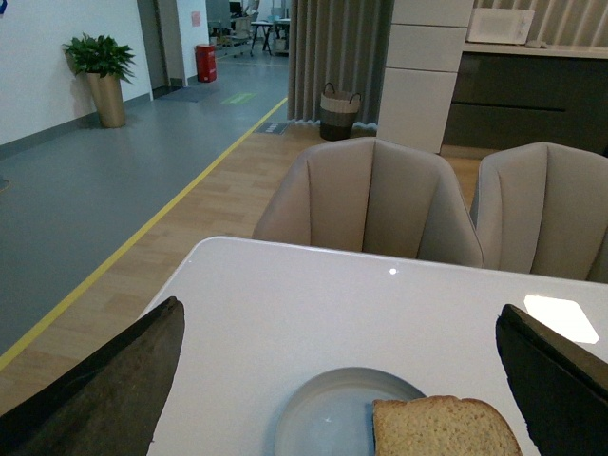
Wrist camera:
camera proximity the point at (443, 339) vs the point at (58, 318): the point at (443, 339)
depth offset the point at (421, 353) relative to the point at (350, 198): -30.2cm
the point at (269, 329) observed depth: 59.5cm
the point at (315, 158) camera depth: 83.7cm
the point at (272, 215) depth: 83.1cm
